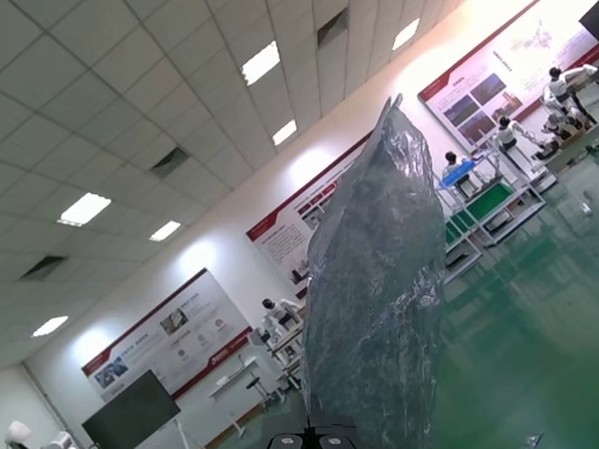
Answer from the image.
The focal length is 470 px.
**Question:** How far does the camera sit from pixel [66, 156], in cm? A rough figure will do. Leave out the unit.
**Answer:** 465

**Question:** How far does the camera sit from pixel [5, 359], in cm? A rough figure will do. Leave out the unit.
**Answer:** 793

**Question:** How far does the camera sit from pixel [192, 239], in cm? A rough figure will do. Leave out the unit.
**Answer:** 850

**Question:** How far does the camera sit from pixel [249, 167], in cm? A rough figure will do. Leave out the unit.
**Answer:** 820

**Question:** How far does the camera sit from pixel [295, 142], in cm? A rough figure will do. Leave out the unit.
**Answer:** 851

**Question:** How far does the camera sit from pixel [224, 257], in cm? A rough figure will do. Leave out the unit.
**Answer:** 834

